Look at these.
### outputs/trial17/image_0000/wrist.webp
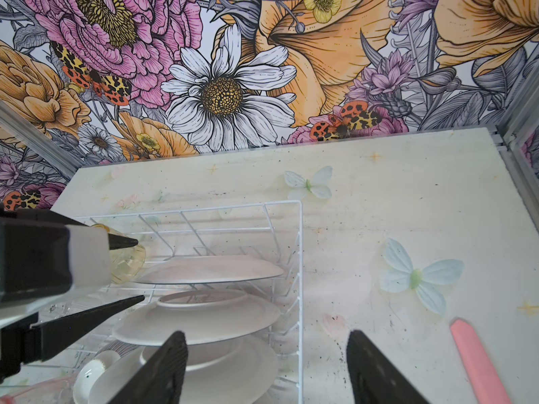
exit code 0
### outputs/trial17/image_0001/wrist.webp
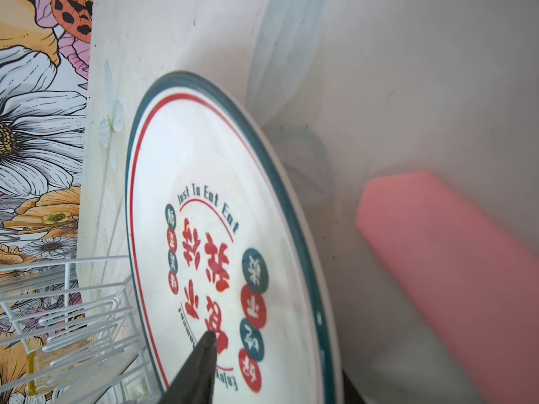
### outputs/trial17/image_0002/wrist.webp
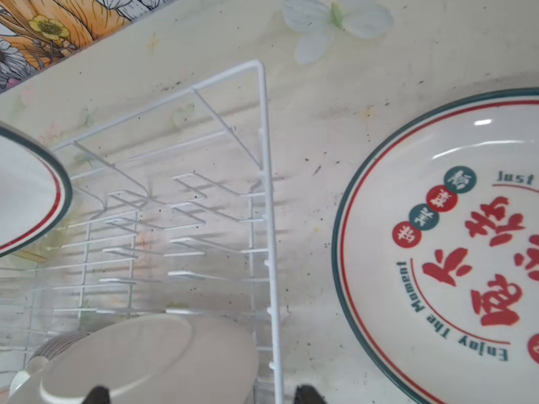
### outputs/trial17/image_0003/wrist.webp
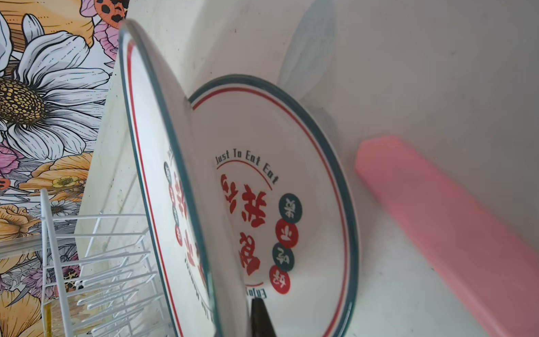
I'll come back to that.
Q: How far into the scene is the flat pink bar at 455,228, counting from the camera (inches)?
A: 3.8 inches
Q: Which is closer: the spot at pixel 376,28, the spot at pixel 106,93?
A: The spot at pixel 376,28
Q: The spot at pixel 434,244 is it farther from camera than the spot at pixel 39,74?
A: No
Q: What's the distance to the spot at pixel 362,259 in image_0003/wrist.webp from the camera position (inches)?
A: 5.1 inches
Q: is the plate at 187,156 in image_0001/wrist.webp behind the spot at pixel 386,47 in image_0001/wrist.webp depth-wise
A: Yes
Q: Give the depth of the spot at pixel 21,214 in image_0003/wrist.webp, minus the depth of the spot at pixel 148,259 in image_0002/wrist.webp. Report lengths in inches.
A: 8.3 inches
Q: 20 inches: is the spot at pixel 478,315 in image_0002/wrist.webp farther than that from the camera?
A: No
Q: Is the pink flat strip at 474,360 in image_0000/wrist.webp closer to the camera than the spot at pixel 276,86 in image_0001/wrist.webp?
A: No
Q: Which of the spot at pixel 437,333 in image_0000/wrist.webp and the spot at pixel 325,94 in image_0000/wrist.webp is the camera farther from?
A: The spot at pixel 325,94 in image_0000/wrist.webp
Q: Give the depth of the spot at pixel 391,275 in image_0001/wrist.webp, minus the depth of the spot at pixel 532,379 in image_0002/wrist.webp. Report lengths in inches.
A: -6.5 inches
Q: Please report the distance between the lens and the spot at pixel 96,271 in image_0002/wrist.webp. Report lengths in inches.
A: 16.1 inches
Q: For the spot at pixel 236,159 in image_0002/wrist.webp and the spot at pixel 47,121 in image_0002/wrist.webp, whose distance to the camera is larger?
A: The spot at pixel 47,121 in image_0002/wrist.webp
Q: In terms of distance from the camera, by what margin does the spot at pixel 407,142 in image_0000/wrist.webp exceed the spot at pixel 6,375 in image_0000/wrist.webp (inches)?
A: 13.6 inches
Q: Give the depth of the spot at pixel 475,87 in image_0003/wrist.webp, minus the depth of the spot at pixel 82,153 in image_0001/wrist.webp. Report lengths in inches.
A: -13.5 inches
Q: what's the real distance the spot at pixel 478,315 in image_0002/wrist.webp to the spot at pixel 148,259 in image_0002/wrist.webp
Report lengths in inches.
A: 11.7 inches
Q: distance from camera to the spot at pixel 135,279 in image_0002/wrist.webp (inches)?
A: 14.5 inches
